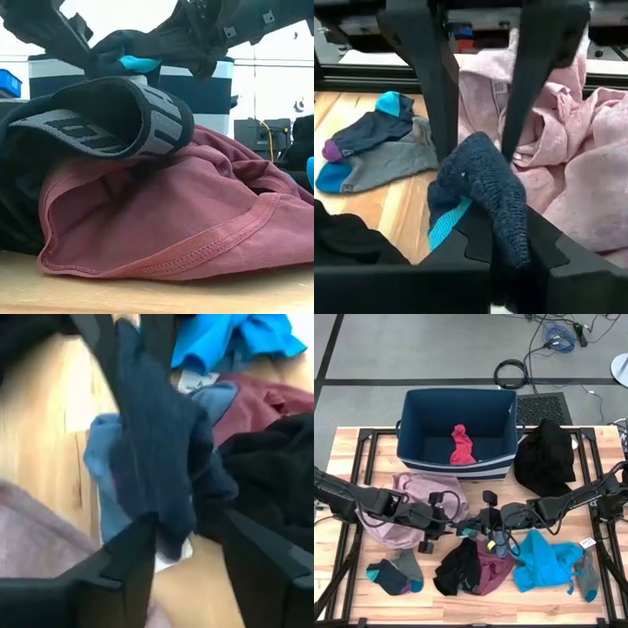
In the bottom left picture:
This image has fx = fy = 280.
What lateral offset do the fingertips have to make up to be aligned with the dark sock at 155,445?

Looks like 1.4 cm to the left.

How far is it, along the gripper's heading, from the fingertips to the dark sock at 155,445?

About 0.6 cm along the axis.

